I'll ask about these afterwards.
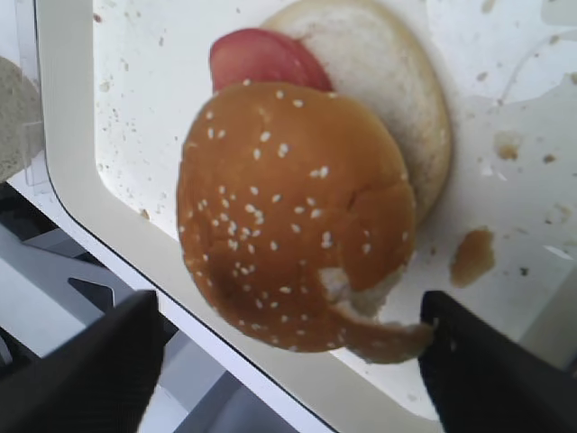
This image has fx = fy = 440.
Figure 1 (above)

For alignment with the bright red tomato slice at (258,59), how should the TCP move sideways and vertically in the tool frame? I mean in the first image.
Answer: 10 mm to the left / 65 mm up
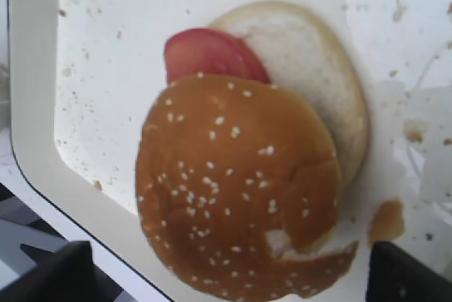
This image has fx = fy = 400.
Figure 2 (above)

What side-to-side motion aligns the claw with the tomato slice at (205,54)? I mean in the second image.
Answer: 10 mm to the left
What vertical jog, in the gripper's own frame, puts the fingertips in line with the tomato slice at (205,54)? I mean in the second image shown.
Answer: 55 mm up
